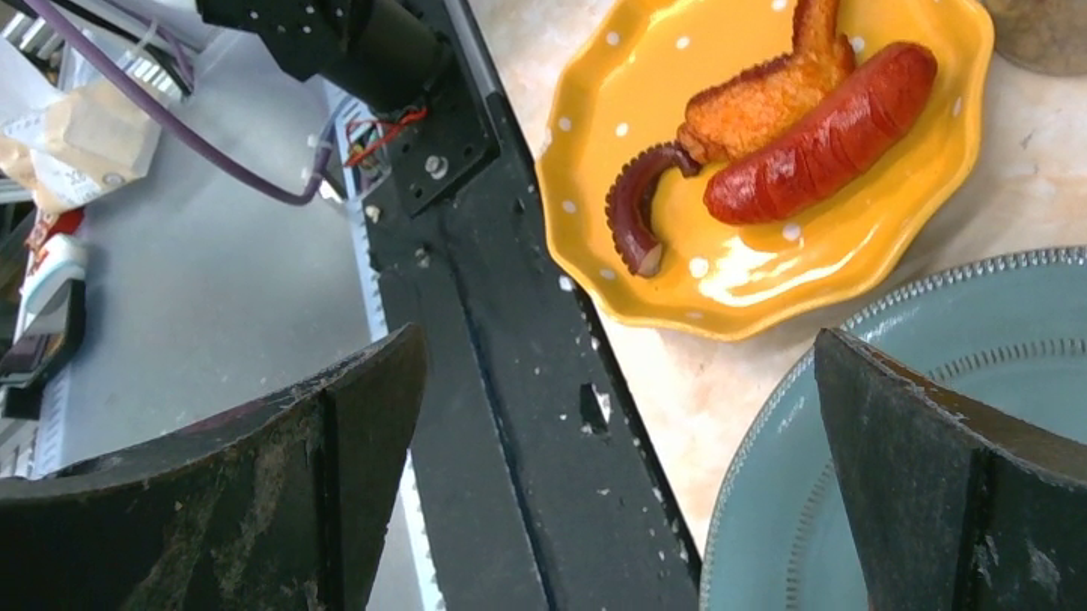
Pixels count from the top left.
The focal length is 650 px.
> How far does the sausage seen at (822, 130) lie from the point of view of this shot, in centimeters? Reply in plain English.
The sausage seen at (822, 130) sits 22.9 cm from the camera.
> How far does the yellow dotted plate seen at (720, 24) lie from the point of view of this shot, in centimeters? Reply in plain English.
The yellow dotted plate seen at (720, 24) sits 30.5 cm from the camera.
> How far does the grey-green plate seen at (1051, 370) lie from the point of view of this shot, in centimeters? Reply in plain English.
The grey-green plate seen at (1051, 370) sits 19.1 cm from the camera.
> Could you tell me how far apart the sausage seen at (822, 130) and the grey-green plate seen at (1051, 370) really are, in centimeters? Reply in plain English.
The actual distance between the sausage seen at (822, 130) and the grey-green plate seen at (1051, 370) is close to 10.4 cm.
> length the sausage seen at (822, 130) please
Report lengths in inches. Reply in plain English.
The physical length of the sausage seen at (822, 130) comes to roughly 3.6 in.
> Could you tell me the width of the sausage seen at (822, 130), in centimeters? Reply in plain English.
The estimated width of the sausage seen at (822, 130) is 2.8 cm.
